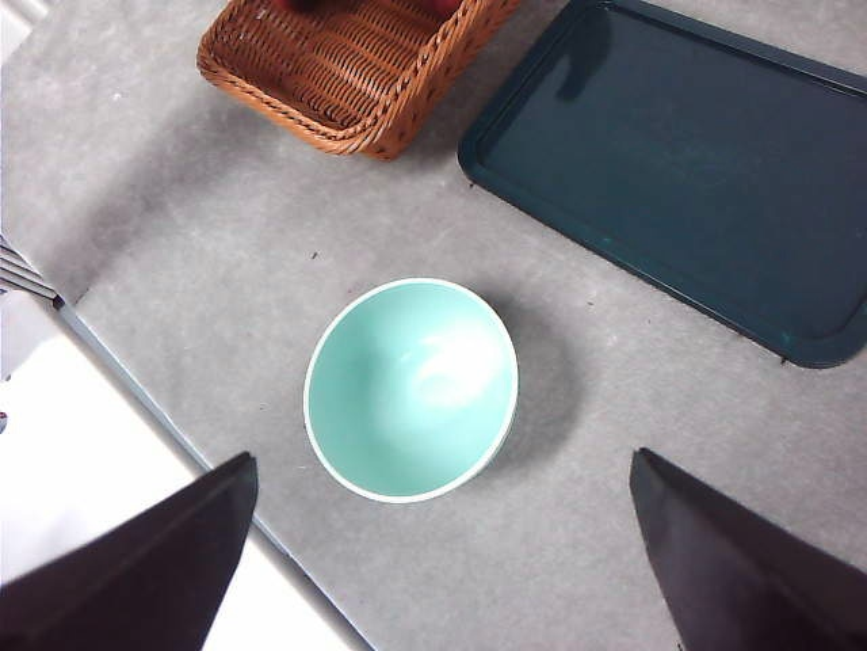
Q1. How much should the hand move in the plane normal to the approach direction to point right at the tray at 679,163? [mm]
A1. 140 millimeters right / 29 millimeters up

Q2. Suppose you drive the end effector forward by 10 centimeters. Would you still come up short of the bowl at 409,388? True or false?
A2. True

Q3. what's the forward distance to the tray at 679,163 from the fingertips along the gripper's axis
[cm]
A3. 27.1 centimeters

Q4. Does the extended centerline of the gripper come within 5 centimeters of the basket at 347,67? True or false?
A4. False

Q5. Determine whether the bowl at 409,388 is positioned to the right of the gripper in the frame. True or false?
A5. False

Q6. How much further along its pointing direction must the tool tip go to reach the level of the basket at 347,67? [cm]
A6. 40.9 centimeters

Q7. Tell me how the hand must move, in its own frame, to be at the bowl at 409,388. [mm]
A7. 22 millimeters left / 100 millimeters down / 230 millimeters forward

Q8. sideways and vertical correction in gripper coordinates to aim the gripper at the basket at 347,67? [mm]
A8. 75 millimeters left / 85 millimeters up

